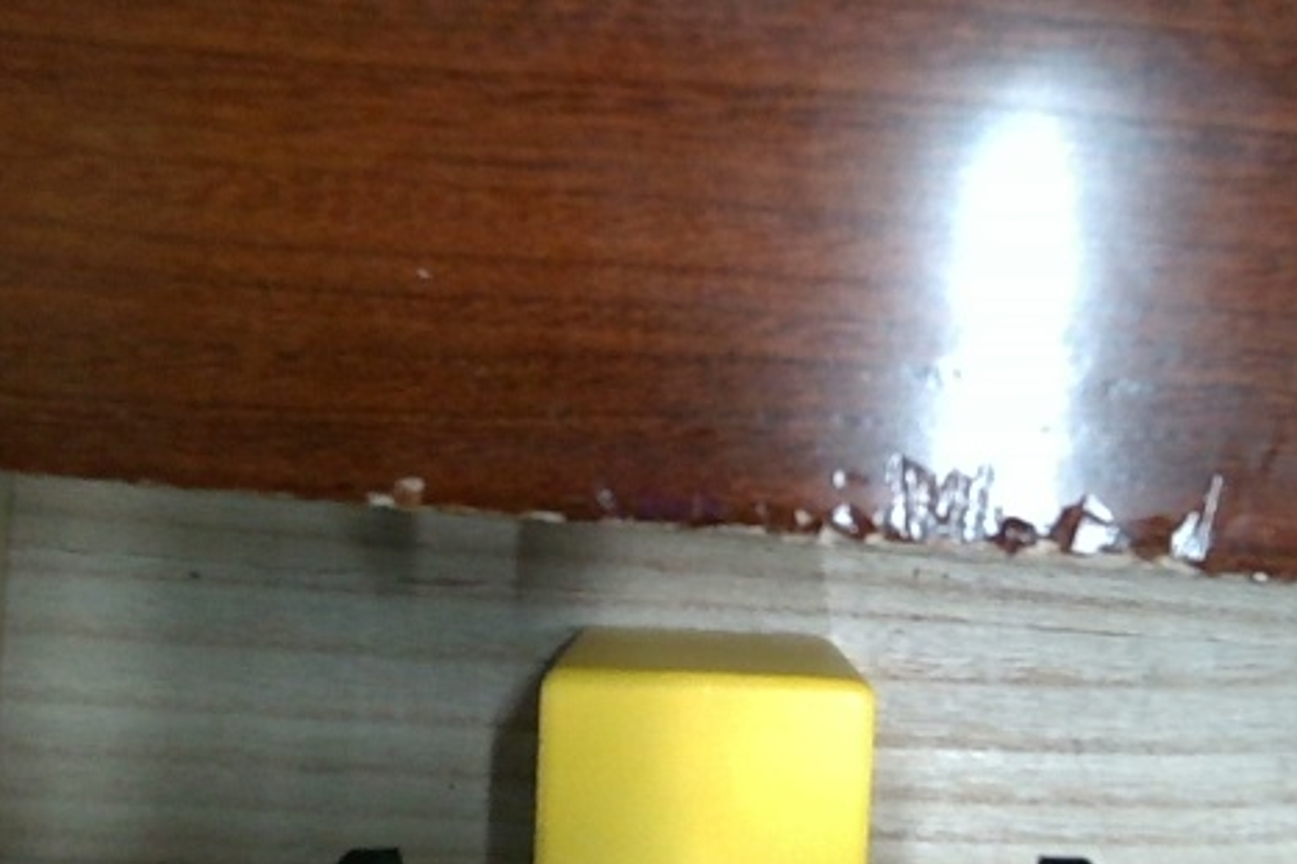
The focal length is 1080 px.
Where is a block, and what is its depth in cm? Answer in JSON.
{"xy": [704, 754], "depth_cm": 15.9}
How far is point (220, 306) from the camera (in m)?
0.115
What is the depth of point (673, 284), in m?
0.119
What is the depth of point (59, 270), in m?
0.114
